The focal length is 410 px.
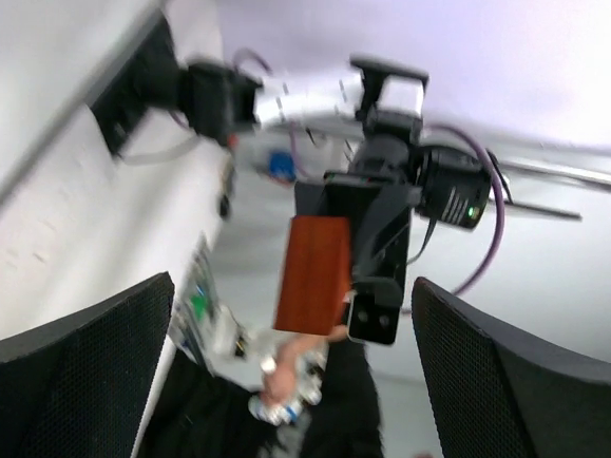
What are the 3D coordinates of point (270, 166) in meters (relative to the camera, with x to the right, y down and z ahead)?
(-0.093, -0.168, 1.105)

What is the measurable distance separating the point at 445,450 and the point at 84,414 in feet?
0.29

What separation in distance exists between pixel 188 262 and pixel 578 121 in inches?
31.02

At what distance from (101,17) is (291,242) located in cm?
35.5

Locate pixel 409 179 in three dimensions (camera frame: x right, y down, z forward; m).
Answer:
(0.091, -0.043, 0.360)

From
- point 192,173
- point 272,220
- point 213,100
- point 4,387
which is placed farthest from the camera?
point 272,220

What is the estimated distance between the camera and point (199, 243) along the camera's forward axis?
2.753 feet

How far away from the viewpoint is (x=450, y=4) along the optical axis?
65.0 centimetres

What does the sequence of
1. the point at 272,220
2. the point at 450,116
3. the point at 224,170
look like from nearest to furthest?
the point at 450,116
the point at 224,170
the point at 272,220

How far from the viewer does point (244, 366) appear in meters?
1.10

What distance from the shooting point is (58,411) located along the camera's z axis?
0.267ft

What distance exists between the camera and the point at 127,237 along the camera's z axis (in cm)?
55.4

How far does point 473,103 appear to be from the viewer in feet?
2.56

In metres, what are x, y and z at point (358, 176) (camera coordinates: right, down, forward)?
(0.038, -0.038, 0.299)

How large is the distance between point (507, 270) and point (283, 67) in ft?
3.33

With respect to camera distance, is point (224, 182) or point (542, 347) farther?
point (224, 182)

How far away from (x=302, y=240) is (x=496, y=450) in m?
0.15

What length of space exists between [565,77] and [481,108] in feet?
0.46

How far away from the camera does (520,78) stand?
724 mm

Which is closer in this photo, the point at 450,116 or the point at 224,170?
the point at 450,116

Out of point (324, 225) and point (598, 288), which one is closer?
point (324, 225)

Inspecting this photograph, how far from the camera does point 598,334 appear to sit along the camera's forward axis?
5.126 ft

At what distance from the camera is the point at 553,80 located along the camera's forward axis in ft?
2.35
